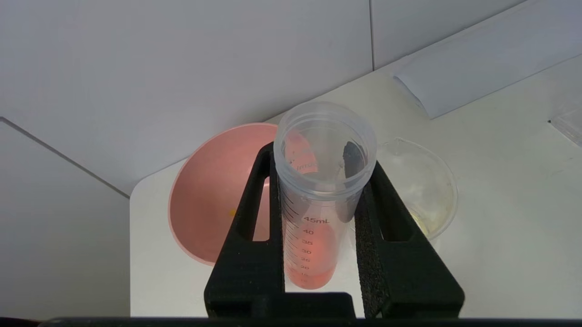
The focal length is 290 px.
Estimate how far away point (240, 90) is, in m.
0.364
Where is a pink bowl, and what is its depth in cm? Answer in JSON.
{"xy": [213, 175], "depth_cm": 33.0}
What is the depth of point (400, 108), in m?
0.367
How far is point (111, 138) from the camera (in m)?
0.347
